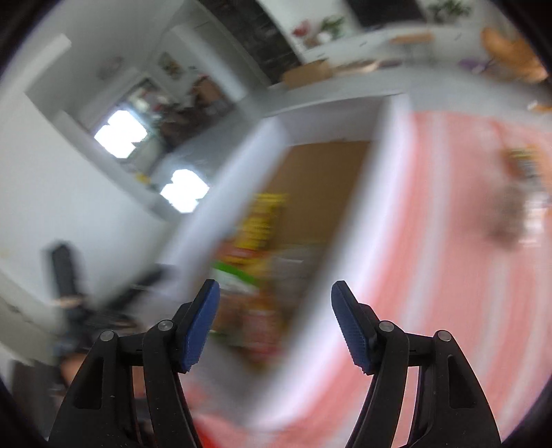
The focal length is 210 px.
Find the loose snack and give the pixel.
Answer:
[514, 203]

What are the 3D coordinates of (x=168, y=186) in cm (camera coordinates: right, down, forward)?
(-166.8, -66.7, 304.8)

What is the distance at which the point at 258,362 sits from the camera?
0.215 meters

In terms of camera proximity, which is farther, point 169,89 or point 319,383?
point 169,89

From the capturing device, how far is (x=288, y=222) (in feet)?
1.150

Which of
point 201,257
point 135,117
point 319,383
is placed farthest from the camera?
point 135,117

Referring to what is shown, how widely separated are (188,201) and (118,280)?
4.008ft

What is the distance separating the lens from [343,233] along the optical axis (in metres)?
0.280

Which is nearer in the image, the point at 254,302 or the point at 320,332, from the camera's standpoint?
the point at 320,332

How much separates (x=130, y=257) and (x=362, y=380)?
2.390 meters

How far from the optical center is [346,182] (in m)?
0.329

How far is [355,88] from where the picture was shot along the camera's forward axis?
159.9 centimetres

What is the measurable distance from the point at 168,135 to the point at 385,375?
4.675m

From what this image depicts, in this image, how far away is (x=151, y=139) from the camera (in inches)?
139.54

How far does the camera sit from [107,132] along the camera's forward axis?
302.0 cm

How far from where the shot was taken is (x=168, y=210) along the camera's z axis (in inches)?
99.30

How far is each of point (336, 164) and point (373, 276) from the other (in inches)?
9.35

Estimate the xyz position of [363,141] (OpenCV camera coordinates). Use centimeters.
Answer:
(17.3, -16.8, 36.0)
